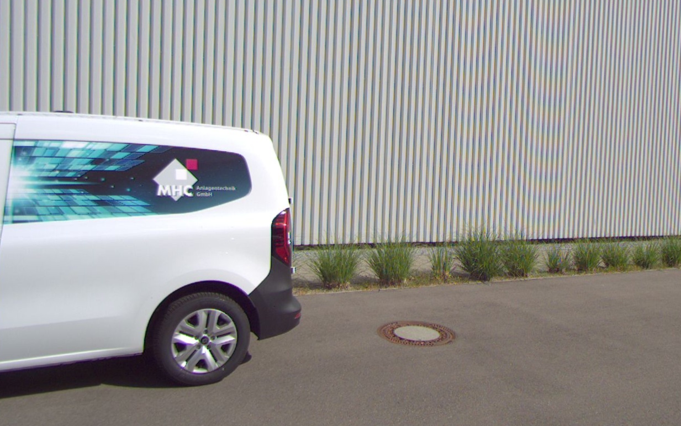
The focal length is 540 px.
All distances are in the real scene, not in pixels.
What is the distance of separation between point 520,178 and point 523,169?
0.19m

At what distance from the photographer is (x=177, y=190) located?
3909mm

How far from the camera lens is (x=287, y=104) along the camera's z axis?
29.6ft

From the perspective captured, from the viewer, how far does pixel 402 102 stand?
32.1ft

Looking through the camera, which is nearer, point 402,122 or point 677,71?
point 402,122

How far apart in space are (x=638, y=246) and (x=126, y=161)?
8.80 m

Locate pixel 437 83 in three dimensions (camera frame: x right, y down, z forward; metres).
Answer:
(1.83, -2.35, 10.03)

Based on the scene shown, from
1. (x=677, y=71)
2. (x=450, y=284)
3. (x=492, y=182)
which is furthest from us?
(x=677, y=71)

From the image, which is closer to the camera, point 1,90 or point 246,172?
point 246,172

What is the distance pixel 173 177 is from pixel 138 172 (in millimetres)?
224

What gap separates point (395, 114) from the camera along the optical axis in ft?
32.1

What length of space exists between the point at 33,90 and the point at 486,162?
7585 millimetres

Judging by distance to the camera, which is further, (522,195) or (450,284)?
(522,195)

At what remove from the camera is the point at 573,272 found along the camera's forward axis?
810 centimetres

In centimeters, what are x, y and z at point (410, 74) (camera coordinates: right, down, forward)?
(129, -243, 979)

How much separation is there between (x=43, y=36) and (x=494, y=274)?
6.93 metres

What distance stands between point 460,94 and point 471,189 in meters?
1.81

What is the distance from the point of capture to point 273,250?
4067mm

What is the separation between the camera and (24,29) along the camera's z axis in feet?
24.9

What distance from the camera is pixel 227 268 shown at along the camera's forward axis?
3.98 m

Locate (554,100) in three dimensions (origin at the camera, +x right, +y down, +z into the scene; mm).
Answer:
(4616, -2328, 11186)

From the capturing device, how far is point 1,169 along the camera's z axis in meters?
3.53

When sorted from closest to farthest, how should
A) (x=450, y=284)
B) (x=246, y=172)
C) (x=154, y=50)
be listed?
(x=246, y=172) < (x=450, y=284) < (x=154, y=50)
